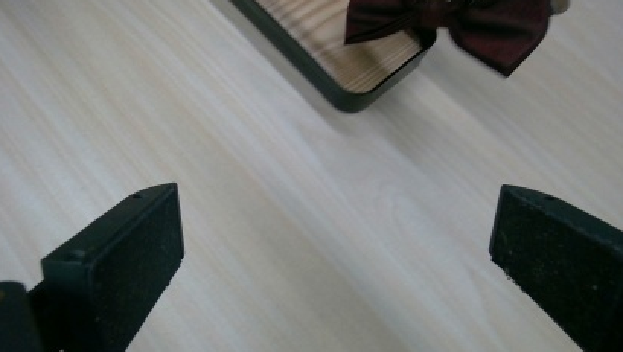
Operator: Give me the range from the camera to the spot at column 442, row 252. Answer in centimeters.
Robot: 23.4 cm
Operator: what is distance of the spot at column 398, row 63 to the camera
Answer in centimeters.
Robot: 26.9 cm
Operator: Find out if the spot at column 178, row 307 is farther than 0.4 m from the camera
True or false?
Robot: False
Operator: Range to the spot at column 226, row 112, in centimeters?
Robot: 25.2 cm
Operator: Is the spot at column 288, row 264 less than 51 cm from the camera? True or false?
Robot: True
